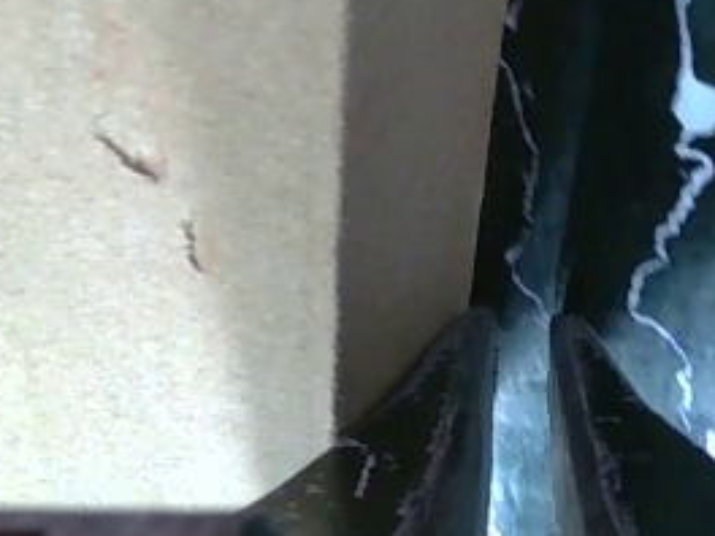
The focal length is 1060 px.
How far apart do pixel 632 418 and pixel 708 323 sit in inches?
1.74

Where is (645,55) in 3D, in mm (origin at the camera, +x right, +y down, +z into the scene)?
(34, -25, 121)

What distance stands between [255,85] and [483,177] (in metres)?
0.03

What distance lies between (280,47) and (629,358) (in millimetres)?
67

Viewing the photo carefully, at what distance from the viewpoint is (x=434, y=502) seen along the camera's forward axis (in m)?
0.09

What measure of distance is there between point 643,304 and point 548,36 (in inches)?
1.61

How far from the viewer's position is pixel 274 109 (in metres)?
0.12

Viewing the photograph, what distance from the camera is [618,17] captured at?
11.9cm

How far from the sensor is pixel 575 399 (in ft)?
0.36

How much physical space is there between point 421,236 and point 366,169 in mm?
15

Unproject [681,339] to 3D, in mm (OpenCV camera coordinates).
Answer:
(45, 10, 143)

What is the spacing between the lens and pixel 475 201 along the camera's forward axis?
139 mm

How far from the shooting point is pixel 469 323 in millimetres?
141

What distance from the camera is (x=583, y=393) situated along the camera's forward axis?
10.8 cm

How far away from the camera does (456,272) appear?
0.14m

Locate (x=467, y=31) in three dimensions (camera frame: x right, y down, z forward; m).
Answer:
(0.013, -0.028, 0.125)

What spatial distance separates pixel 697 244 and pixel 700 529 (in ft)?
0.22

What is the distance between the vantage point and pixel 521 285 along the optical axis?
0.489ft
